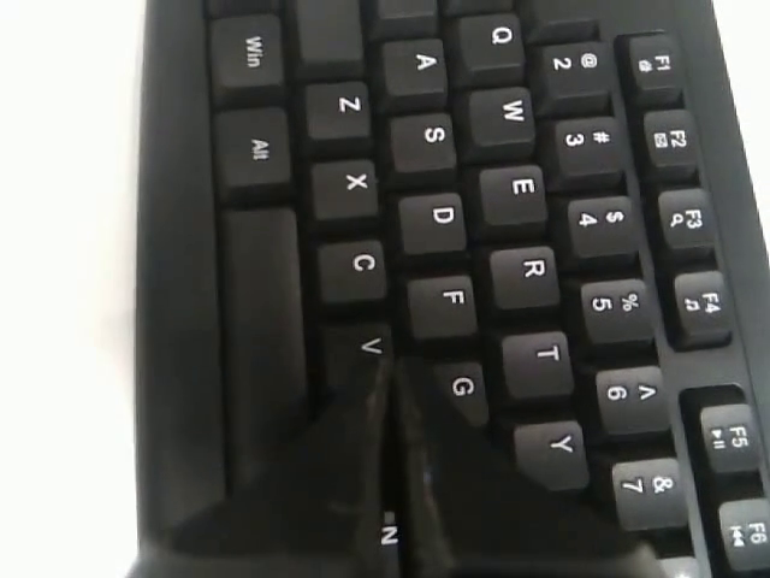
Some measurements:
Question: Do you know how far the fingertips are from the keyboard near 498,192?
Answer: That's about 2.3 inches.

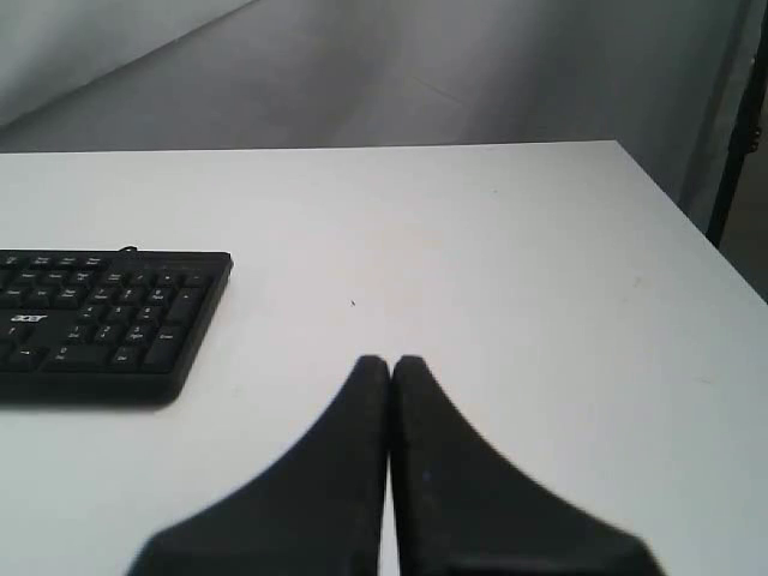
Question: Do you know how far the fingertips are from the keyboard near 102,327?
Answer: That's about 12.4 inches.

